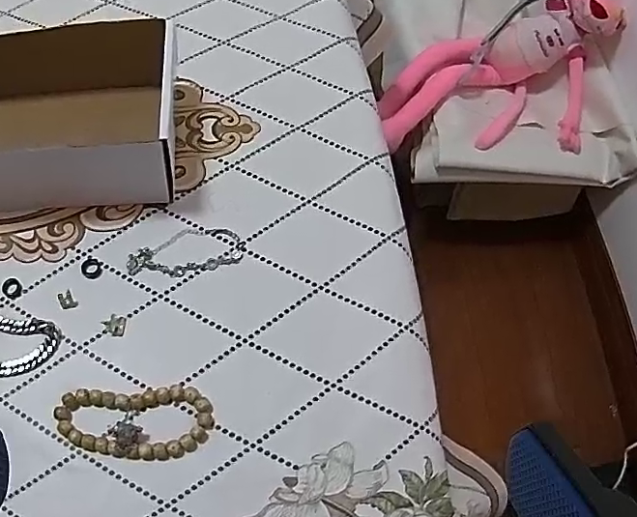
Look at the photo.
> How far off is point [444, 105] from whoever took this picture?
0.830 metres
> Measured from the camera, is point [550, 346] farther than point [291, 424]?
yep
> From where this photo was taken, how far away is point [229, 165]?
0.438 metres
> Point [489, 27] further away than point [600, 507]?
yep
